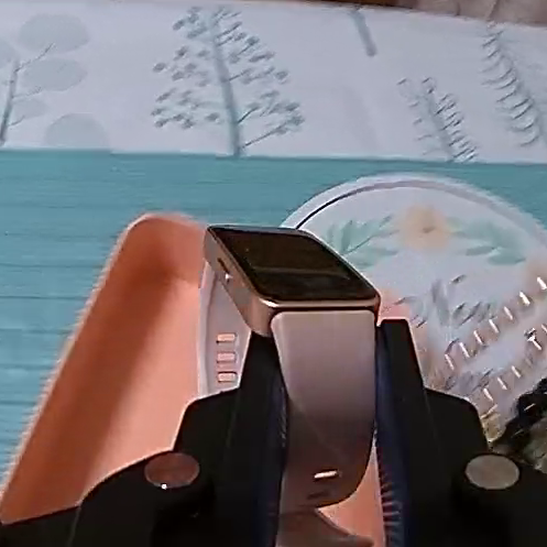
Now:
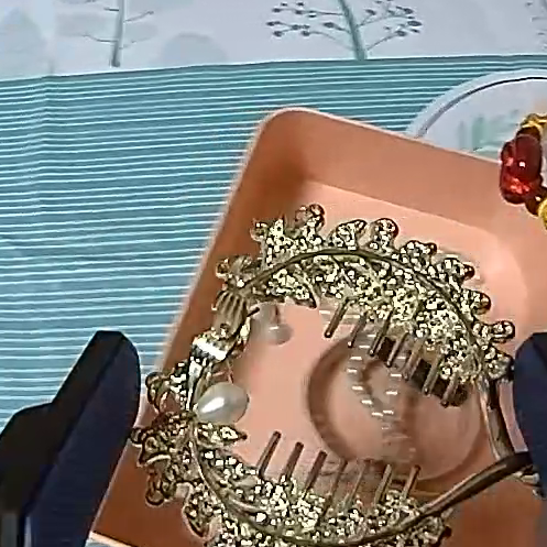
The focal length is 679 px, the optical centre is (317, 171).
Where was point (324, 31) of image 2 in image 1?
[205, 123]
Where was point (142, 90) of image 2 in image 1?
[25, 171]
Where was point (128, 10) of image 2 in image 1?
[20, 84]
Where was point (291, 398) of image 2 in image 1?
hidden
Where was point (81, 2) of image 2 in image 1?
out of view
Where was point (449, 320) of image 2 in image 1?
moved
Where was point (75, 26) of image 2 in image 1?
out of view
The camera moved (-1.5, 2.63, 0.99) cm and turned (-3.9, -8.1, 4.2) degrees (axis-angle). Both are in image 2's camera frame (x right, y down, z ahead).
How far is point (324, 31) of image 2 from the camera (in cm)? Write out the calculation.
In image 1: (205, 123)
Lens distortion: small
Without the rotation = (205, 123) rotated by (3.9, 8.1, -4.2) degrees = (297, 82)
Disparity in y = 82 - 31 = 51 px
Pixels from centre = 82 - 171 = -89 px
Depth = (focal length · move down - pixels from centre · move ahead) / disparity = (679 · 2.63 - (-89) · 0.99) / 51 = (1785.77 - (-88.11)) / 51 = 1873.88 / 51 = 36.7 cm
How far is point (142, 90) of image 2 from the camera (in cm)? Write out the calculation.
In image 1: (25, 171)
Lens distortion: too large to triangulate
Estimated depth ≈ 32.4 cm
